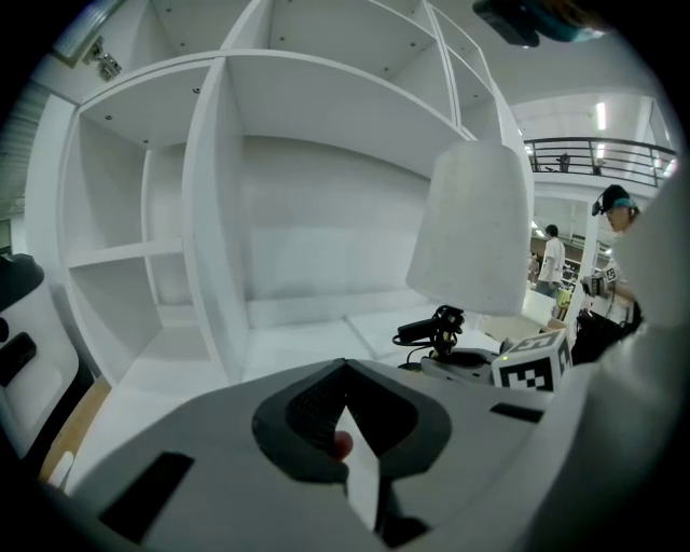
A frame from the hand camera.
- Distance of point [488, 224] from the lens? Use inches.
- Estimated at 4.6 in.
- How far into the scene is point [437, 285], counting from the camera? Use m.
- 0.154 m from the camera.
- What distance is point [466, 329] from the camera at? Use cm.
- About 46.0 cm from the camera.
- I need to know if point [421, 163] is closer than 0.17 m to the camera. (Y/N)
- N.
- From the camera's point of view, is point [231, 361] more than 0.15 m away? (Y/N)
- Y.
